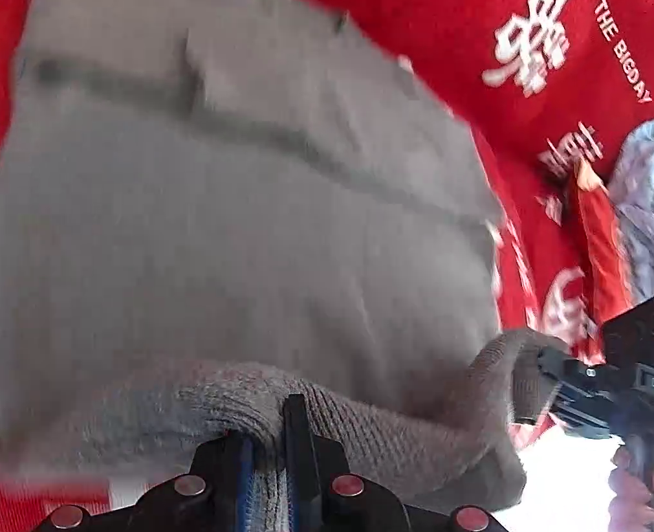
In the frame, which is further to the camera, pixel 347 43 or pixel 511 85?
pixel 511 85

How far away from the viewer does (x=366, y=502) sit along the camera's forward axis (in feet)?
0.221

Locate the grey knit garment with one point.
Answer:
(241, 224)

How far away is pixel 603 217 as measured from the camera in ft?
2.325

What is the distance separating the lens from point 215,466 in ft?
0.259

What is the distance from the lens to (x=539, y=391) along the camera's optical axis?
21.1cm

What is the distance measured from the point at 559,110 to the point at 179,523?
782 mm

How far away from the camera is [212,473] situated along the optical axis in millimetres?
76

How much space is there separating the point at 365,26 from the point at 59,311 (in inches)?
16.87

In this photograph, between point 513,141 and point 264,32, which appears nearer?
point 264,32

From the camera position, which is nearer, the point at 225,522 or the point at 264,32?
the point at 225,522

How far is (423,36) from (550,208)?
1.568 feet

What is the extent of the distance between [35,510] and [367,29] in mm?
523

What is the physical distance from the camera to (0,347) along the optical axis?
5.31 inches

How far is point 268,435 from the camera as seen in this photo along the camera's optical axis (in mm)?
99

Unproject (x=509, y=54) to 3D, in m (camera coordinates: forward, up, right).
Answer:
(0.473, 0.305, 0.272)

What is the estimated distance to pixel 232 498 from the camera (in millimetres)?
69

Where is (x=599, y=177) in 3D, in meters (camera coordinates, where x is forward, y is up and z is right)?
(0.733, 0.208, 0.623)
